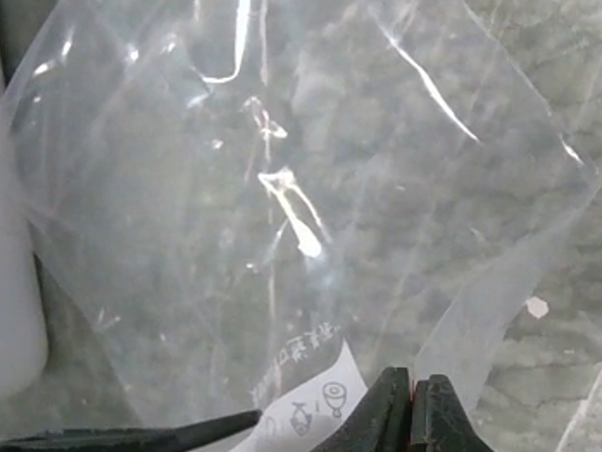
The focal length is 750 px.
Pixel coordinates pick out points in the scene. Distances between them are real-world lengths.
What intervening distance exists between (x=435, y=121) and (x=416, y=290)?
58 mm

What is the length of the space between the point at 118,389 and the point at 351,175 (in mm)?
200

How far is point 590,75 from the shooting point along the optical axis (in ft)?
0.664

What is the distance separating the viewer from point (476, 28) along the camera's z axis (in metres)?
0.225

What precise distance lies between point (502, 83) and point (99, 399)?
28.8 cm

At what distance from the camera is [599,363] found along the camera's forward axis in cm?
21.1

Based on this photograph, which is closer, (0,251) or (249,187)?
(249,187)

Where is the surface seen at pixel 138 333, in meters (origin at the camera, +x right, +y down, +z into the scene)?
(-0.076, 0.053, 0.379)

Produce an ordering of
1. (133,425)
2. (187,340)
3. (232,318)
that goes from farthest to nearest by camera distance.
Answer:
(133,425) > (187,340) > (232,318)

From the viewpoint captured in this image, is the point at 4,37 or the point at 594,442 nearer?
the point at 594,442

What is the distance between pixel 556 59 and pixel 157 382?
250 mm

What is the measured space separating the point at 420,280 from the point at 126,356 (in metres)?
0.189

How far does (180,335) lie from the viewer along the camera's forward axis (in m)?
0.355

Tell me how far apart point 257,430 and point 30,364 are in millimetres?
156

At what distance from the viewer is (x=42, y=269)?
1.408 ft

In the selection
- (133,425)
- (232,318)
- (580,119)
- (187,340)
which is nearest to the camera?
(580,119)

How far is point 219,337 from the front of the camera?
1.100ft

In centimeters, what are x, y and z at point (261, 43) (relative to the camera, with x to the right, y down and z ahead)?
(-1.3, -6.6, 29.0)

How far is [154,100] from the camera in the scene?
33.9cm

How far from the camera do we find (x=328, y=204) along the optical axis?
27.9 centimetres

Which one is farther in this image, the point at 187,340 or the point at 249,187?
the point at 187,340

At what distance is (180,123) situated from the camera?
330 millimetres

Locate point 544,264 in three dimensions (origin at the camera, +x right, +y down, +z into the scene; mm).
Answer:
(74, 12, 220)
